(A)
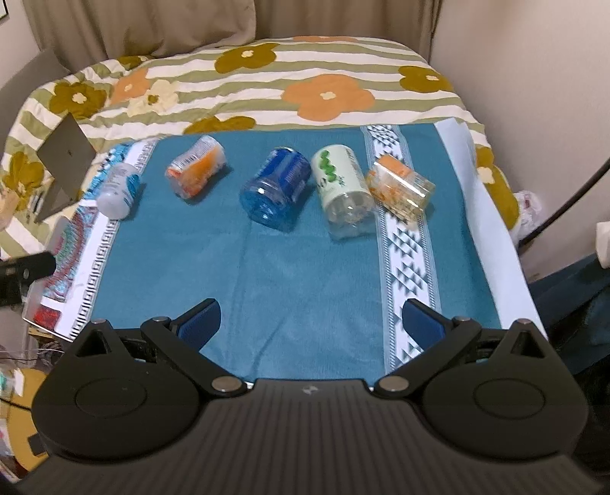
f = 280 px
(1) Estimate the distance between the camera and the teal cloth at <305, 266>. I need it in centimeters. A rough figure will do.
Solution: 34
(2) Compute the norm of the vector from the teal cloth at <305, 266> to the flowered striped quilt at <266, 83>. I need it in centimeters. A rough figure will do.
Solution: 81
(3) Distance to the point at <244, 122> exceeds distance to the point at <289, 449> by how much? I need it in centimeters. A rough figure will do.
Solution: 75
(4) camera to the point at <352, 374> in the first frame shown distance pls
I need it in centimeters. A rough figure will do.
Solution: 27
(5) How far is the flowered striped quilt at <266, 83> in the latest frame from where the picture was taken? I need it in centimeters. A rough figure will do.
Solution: 90
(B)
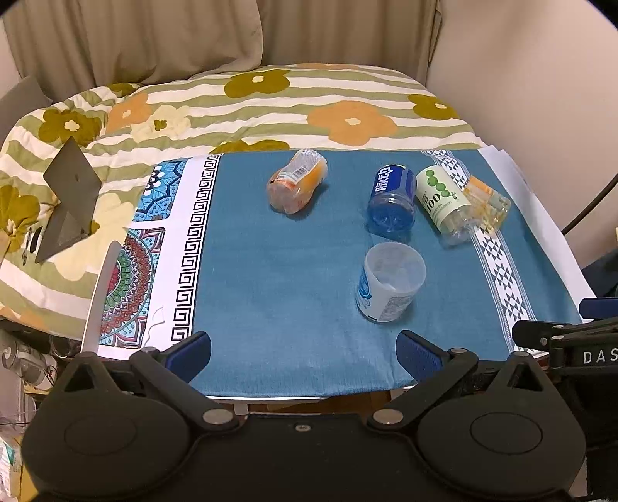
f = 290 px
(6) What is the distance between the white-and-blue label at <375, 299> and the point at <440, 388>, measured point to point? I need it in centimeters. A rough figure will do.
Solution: 21
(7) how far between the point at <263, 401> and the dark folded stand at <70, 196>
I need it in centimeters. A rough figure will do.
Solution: 70
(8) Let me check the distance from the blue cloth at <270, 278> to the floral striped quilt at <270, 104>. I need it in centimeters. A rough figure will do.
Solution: 82
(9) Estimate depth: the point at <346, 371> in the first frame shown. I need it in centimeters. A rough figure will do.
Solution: 27
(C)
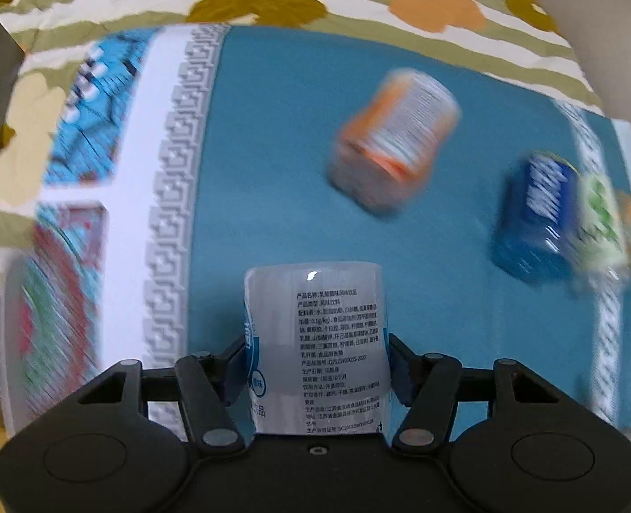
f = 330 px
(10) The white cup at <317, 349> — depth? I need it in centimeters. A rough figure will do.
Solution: 10
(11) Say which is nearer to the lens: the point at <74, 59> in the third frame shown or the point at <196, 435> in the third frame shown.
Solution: point at <196, 435> in the third frame shown
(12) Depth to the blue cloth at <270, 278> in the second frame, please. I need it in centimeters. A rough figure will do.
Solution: 35
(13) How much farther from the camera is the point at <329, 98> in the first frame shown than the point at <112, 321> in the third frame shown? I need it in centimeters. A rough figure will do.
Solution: 64
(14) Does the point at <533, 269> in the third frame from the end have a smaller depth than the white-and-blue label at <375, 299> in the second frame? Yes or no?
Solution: no
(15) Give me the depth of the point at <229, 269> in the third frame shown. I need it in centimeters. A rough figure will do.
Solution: 21
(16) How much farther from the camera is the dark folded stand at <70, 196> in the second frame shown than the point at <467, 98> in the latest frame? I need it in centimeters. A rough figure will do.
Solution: 28
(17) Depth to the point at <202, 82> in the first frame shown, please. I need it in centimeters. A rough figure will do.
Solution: 95
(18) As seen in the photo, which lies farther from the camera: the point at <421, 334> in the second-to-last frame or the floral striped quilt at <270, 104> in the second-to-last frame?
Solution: floral striped quilt at <270, 104> in the second-to-last frame
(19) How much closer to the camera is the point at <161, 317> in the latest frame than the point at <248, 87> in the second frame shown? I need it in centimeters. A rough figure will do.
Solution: 77
